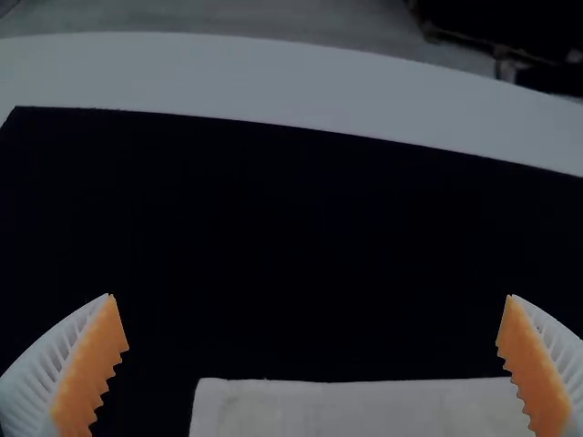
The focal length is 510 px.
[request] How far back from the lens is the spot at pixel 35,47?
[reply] Estimated at 0.647 m.
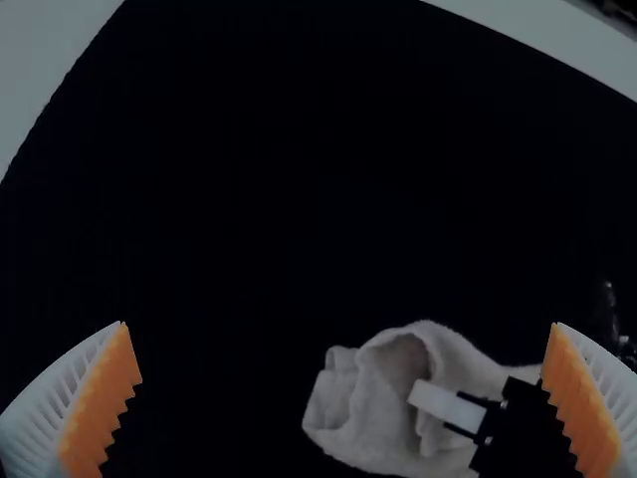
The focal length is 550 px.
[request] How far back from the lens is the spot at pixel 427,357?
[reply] Estimated at 0.361 m.
